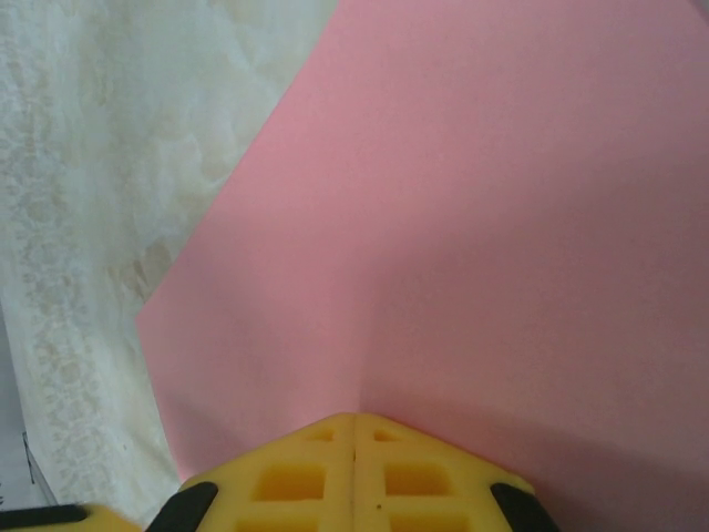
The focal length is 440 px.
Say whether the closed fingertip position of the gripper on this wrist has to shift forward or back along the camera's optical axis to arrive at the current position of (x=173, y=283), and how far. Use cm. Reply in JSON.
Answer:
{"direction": "forward", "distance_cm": 5.6}

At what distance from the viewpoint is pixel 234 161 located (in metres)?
0.112

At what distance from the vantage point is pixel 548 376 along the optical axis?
0.062m

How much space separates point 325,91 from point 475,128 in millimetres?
34

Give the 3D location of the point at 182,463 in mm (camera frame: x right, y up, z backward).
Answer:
(-69, -77, -172)

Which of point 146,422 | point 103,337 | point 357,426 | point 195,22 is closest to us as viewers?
point 357,426

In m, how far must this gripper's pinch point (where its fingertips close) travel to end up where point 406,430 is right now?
0.017

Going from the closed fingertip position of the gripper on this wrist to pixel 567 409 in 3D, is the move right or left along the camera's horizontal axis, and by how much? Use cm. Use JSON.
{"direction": "right", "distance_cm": 2.9}

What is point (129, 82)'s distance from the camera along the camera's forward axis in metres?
0.151

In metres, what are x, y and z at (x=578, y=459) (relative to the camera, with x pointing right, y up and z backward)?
(0.032, -0.027, -0.061)

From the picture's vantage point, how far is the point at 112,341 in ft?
0.701

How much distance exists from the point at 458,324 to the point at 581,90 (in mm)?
38

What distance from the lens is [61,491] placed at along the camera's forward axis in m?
0.411

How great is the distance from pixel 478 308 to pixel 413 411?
1.01 inches

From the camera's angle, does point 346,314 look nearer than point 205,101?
Yes

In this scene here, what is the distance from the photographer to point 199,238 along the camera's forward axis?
0.429ft

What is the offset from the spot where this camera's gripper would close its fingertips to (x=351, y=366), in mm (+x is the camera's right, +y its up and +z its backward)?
(-1, 15, 2)

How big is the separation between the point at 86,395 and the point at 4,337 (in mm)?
348

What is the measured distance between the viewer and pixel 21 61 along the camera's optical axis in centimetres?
25.2

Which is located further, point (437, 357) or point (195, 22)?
point (195, 22)

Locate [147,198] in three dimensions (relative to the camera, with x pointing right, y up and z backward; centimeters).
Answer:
(-7.4, 2.6, -15.4)

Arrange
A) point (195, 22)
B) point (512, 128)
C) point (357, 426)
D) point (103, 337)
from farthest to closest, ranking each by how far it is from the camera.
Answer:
point (103, 337) > point (195, 22) > point (357, 426) > point (512, 128)

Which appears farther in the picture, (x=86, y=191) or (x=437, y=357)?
(x=86, y=191)

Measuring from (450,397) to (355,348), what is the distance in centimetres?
2.3

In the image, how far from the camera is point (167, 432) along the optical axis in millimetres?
176

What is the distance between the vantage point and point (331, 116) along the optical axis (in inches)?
3.31

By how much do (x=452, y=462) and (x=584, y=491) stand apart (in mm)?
19
